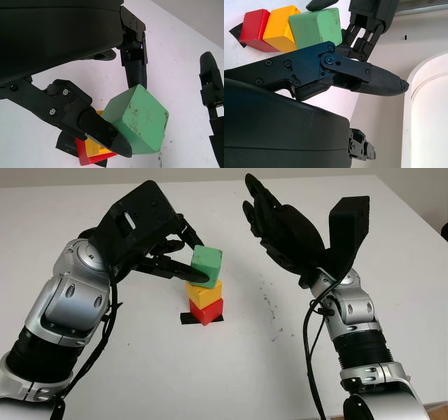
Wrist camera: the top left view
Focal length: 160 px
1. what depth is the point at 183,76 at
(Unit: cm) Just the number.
43.3
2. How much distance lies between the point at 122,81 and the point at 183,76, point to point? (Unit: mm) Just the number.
195
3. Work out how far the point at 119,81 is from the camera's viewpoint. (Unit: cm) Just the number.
34.1
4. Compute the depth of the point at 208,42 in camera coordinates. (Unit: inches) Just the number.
23.1
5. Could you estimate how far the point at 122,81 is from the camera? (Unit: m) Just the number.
0.344
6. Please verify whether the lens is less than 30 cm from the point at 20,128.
Yes
